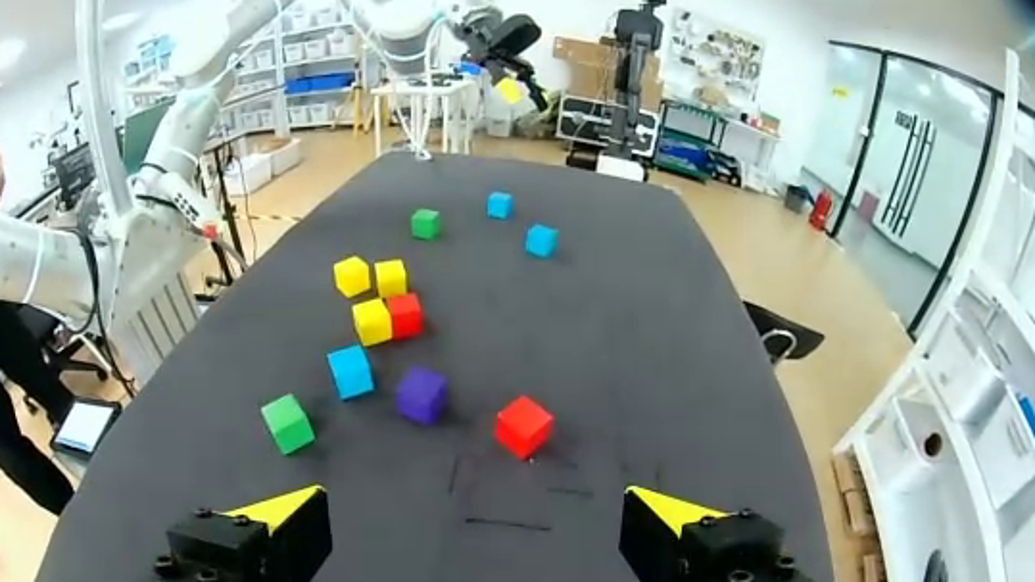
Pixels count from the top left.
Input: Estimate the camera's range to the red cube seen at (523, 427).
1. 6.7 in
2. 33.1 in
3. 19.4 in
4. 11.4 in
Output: 4
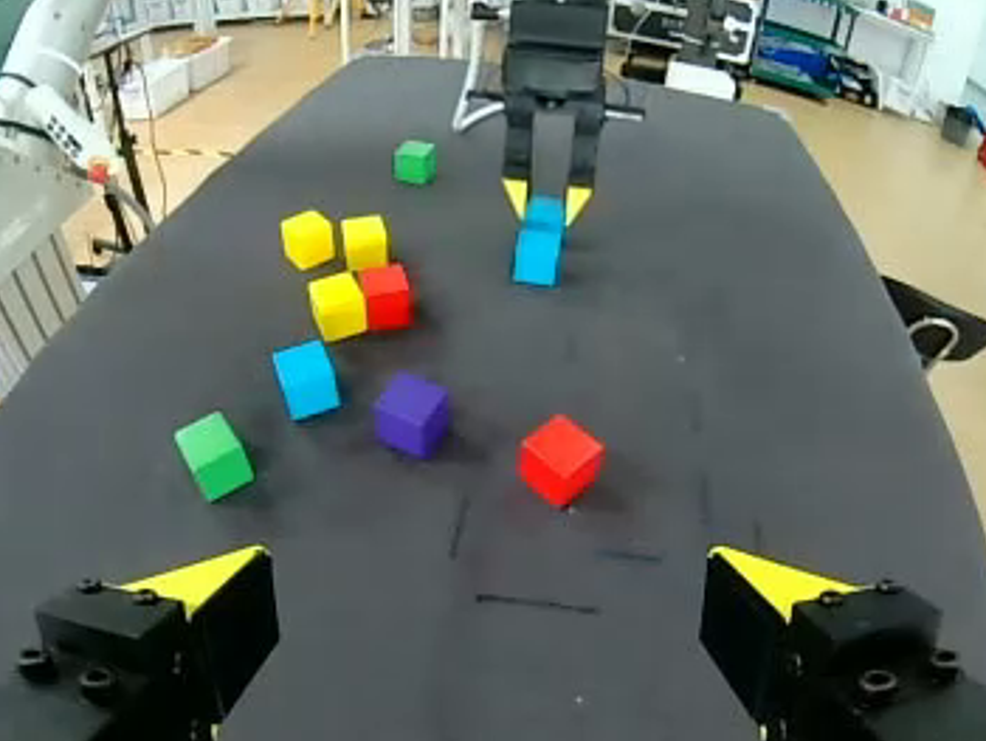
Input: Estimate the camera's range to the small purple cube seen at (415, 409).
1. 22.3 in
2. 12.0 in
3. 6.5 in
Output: 2
